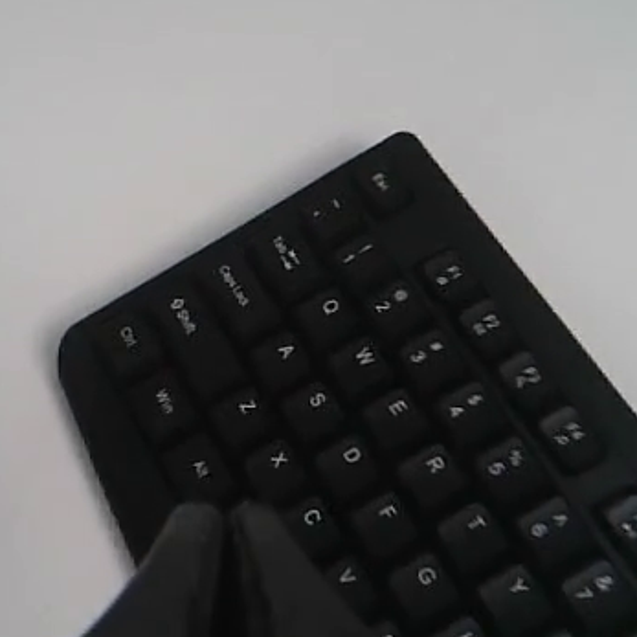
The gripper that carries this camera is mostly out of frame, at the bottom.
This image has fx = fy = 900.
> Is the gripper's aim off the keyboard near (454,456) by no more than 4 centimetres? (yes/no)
No
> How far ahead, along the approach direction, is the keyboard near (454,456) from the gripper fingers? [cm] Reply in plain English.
13.2 centimetres ahead.
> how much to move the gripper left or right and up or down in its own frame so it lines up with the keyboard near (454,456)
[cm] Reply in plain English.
You'd move 6.9 centimetres to the right and 4.2 centimetres down.
